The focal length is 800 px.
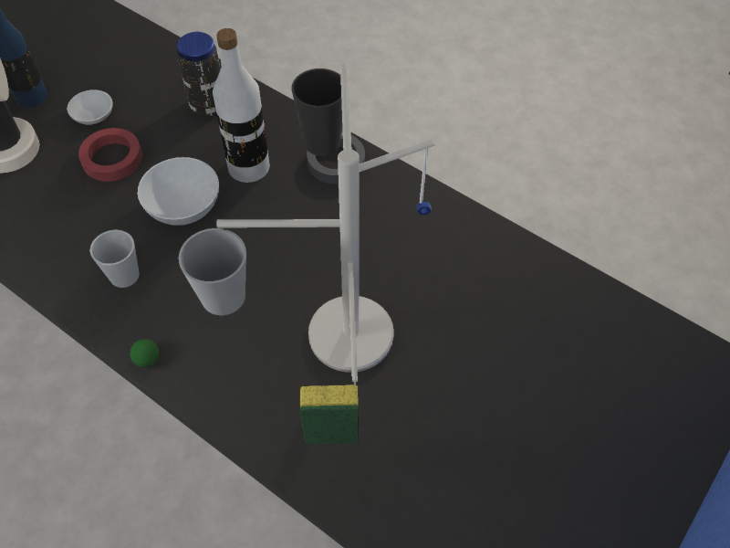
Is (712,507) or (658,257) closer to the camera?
(712,507)

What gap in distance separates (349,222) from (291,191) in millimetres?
450

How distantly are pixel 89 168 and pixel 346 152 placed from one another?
0.691 m

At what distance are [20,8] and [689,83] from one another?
6.859ft

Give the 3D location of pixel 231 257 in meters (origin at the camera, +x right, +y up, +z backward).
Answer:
(-0.178, 0.022, -1.066)

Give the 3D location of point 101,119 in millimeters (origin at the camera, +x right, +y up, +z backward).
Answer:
(-495, 291, -1507)

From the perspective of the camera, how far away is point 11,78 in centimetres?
149.0

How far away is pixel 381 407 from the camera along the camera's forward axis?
1.208 meters

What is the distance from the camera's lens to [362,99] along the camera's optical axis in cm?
266.4

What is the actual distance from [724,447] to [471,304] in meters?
0.430

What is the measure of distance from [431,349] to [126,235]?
52.0 cm

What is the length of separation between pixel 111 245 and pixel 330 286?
0.363 meters

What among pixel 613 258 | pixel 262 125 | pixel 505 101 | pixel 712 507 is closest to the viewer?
pixel 712 507

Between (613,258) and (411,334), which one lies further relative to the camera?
(613,258)

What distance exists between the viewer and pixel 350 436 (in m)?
1.075

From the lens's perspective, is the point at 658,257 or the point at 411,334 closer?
the point at 411,334

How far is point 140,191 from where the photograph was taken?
4.519 feet

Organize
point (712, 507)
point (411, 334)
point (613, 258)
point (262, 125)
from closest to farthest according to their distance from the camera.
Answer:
1. point (712, 507)
2. point (411, 334)
3. point (262, 125)
4. point (613, 258)

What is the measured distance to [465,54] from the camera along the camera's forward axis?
278.9 centimetres

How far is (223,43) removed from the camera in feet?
3.994

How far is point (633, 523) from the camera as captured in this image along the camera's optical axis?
1114 mm

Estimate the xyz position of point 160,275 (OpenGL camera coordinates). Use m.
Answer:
(-0.342, -0.002, -1.338)

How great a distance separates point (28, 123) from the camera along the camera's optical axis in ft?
4.862
